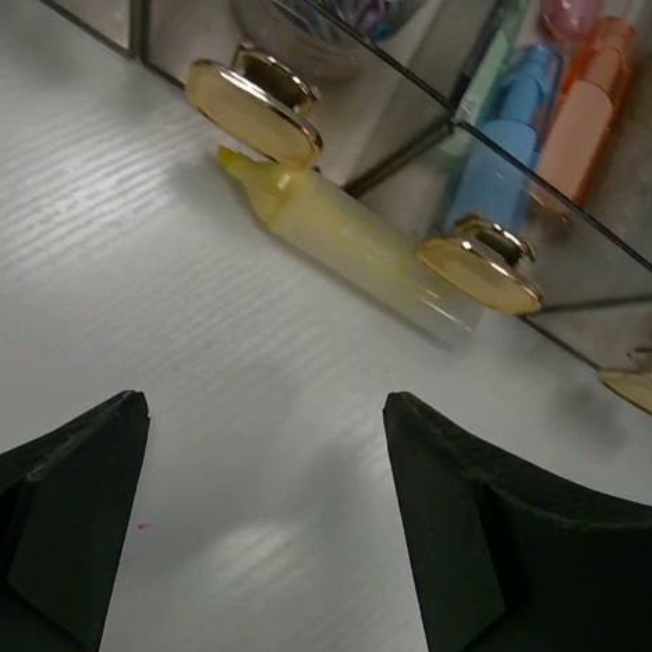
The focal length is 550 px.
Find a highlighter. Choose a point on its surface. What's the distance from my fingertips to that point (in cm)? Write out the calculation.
Where the fingertips would meet: at (263, 402), depth ≈ 14.9 cm
Highlighter: at (301, 208), depth ≈ 16.2 cm
Forward = object depth - fingertip depth = 16.2 - 14.9 = 1.3 cm
Right of the fingertips ≈ 1.1 cm
Down from the fingertips ≈ -5.6 cm
Distance = √(forward² + right² + down²) = √(1.3² + 1.1² + (-5.6)²) = 5.9 cm
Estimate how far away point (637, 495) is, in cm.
21.1
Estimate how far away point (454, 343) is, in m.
0.189
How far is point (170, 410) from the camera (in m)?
0.160
